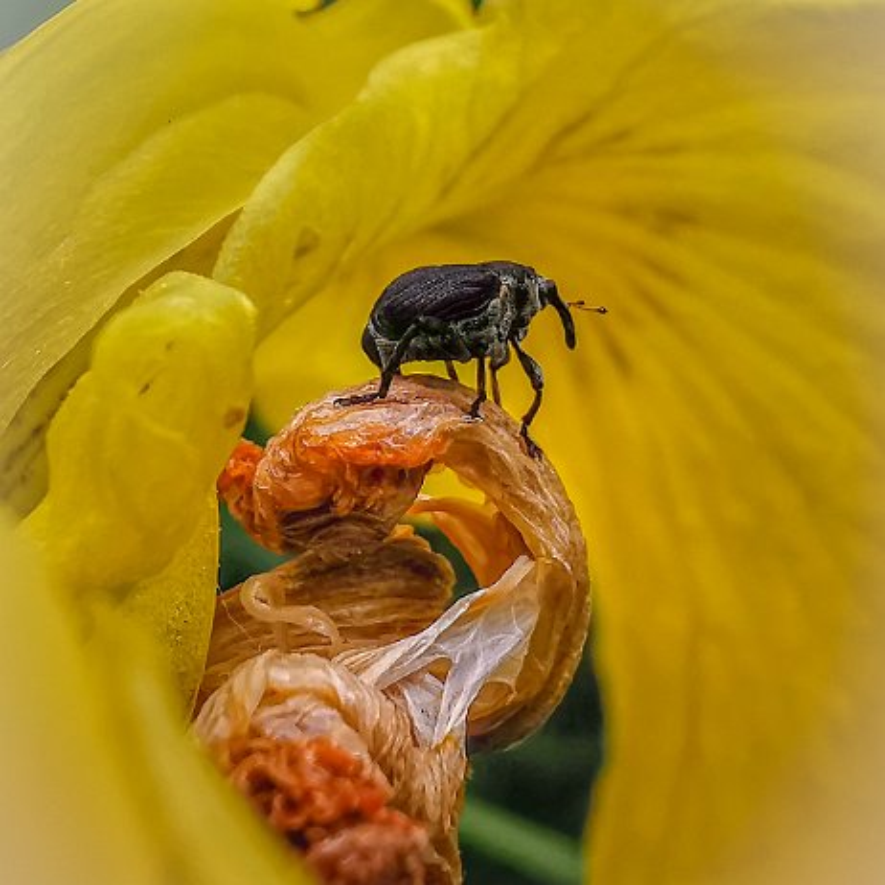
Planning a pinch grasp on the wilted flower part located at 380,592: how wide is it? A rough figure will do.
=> 8 mm, roughly.
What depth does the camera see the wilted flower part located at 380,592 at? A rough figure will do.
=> About 61 mm.
